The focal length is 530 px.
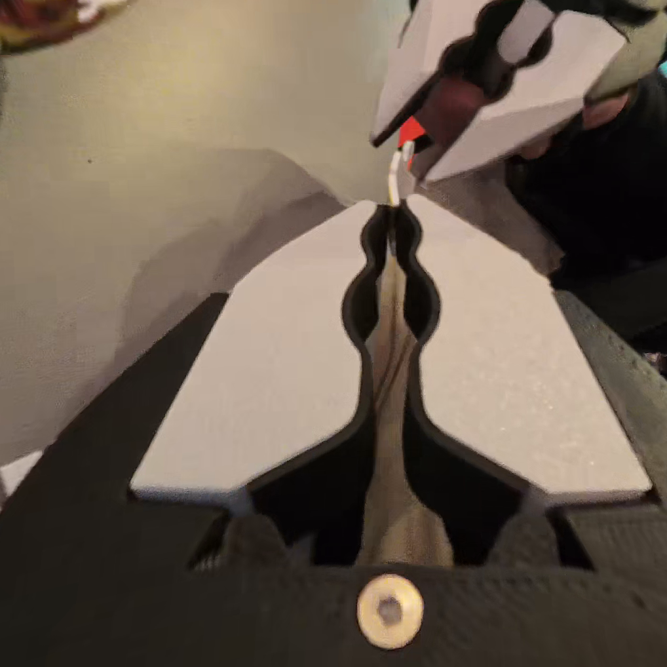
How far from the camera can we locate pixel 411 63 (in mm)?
151

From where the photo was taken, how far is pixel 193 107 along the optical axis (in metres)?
0.236

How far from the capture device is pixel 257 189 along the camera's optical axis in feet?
0.815

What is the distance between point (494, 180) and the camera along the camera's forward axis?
1.317 feet

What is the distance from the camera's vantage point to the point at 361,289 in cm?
9.6

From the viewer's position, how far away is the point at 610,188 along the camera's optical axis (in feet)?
1.079

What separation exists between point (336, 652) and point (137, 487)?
1.25 inches

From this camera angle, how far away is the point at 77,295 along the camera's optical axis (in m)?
0.179

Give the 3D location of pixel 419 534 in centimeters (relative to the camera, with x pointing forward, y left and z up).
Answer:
(26.0, -4.1, -8.9)

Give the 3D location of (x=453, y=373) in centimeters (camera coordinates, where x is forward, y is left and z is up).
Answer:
(7.9, -1.8, -0.5)

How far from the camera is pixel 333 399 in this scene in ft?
0.254

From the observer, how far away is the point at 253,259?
0.234 metres

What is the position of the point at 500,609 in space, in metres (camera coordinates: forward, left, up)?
(0.053, -0.016, -0.025)
